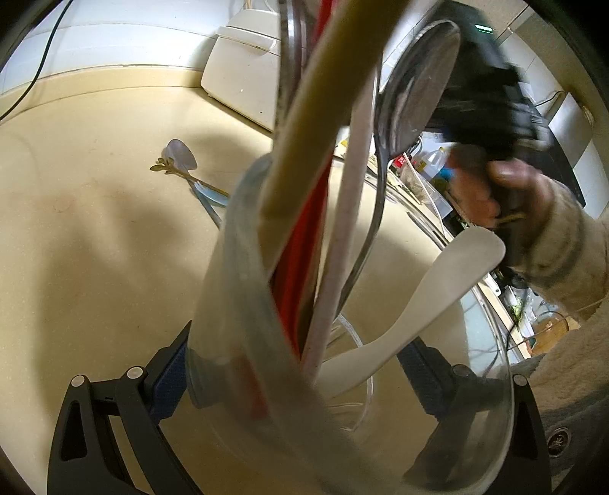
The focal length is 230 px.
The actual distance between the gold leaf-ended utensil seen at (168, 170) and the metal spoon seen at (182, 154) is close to 35 mm.
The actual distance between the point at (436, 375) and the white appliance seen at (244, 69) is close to 433 mm.
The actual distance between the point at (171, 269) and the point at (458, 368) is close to 151 mm.
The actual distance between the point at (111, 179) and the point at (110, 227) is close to 53 mm.
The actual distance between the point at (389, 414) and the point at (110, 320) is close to 189 mm.
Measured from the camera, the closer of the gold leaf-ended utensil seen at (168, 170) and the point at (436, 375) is the point at (436, 375).
